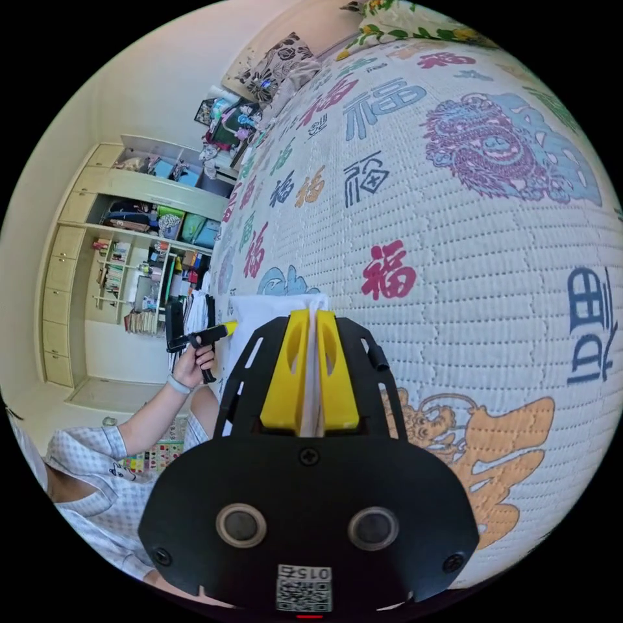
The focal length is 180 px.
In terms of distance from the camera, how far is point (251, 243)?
0.334 metres

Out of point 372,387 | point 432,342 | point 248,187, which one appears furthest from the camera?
point 248,187

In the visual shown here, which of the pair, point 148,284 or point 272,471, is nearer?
point 272,471

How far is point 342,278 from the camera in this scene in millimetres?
149

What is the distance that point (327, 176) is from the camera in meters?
0.178

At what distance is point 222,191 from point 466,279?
2633 mm

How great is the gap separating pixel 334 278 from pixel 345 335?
0.074m

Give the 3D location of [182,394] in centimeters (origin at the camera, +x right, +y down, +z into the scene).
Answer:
(-29.5, 17.9, 33.5)

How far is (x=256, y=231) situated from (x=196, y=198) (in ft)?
7.209

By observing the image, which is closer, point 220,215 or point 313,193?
point 313,193

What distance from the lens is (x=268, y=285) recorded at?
247 mm

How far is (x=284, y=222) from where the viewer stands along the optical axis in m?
0.237

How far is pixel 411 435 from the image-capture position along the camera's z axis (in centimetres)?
9.0

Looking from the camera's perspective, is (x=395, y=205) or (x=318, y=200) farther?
(x=318, y=200)

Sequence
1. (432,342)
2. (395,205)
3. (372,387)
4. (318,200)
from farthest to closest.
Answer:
(318,200) > (395,205) > (432,342) > (372,387)

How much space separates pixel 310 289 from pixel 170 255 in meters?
2.279

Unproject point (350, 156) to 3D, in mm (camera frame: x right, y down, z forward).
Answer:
(43, -176, 154)

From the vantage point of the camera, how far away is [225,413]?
60 millimetres

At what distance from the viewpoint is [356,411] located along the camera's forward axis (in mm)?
61

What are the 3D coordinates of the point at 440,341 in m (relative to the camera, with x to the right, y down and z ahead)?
(0.074, 0.014, 0.088)

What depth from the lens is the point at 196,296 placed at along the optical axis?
529mm

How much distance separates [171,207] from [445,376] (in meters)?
2.498

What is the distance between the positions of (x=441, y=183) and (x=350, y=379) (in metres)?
0.139
